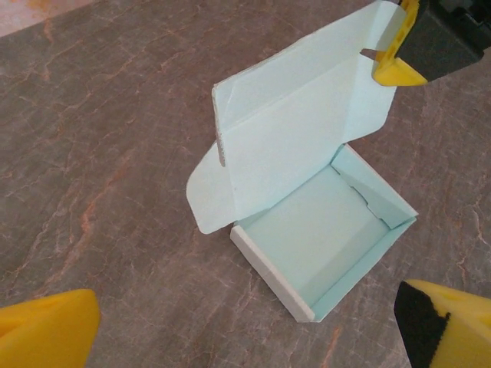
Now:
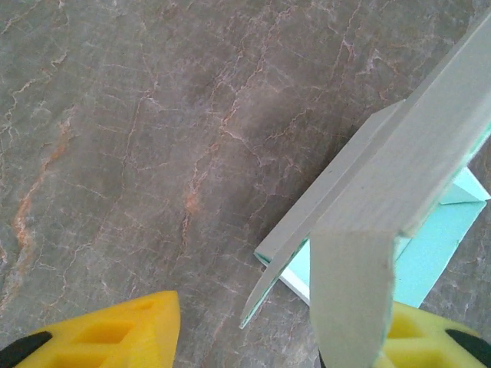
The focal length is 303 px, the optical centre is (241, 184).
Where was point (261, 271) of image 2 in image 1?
[250, 272]
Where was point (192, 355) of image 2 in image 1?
[188, 332]
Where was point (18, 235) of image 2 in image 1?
[82, 225]
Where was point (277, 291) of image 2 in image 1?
[261, 290]
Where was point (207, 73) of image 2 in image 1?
hidden
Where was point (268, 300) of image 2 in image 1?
[253, 296]
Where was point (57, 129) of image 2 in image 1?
[121, 161]
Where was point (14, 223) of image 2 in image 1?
[82, 217]
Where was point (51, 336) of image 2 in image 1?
on the gripper
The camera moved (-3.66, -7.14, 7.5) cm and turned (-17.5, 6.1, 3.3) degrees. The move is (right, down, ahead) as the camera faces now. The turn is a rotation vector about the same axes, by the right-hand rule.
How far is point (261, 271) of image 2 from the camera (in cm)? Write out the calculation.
In image 1: (250, 272)
Lens distortion: small
Without the rotation = (250, 272) rotated by (17.5, -6.1, -3.3) degrees = (220, 177)
Shift in y = 177 - 271 = -94 px
Pixels from centre = 177 - 184 = -7 px
Depth = (focal length · move down - pixels from centre · move ahead) / shift = (303 · (-7.14) - (-7) · 7.5) / (-94) = (-2163.42 - (-52.5)) / (-94) = -2110.92 / (-94) = 22.5 cm
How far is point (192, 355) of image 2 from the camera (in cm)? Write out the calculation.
In image 1: (188, 332)
Lens distortion: small
Without the rotation = (188, 332) rotated by (17.5, -6.1, -3.3) degrees = (166, 235)
Shift in y = 235 - 355 = -120 px
Pixels from centre = 235 - 184 = 51 px
Depth = (focal length · move down - pixels from centre · move ahead) / shift = (303 · (-7.14) - 51 · 7.5) / (-120) = (-2163.42 - 382.5) / (-120) = -2545.92 / (-120) = 21.2 cm
